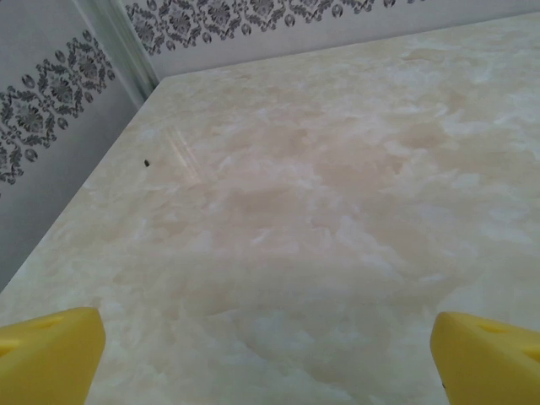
the depth at the point at (x=315, y=300)?
a) 1811 mm
b) 207 mm
c) 426 mm
d) 879 mm
b)
the depth at the point at (x=103, y=333)?
a) 95 mm
b) 143 mm
c) 324 mm
d) 215 mm
a)
the depth at the point at (x=342, y=230)?
a) 375 mm
b) 236 mm
b)
the depth at the point at (x=45, y=126)?
a) 381 mm
b) 241 mm
c) 153 mm
a)
the depth at the point at (x=285, y=36)?
a) 669 mm
b) 438 mm
b)
the depth at the point at (x=190, y=168)?
a) 337 mm
b) 521 mm
c) 218 mm
d) 806 mm
a)
